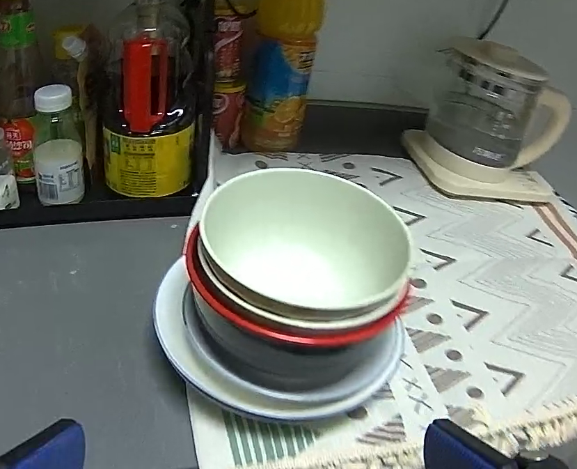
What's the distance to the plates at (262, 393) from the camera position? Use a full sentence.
The camera sees the plates at (262, 393) at a depth of 0.348 m.
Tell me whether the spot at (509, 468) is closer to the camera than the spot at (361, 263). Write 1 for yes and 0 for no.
1
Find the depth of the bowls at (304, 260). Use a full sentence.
Measured from the camera, the bowls at (304, 260) is 0.419 m away.
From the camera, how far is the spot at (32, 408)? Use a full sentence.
From the viewpoint of this photo, the spot at (32, 408) is 0.353 m away.
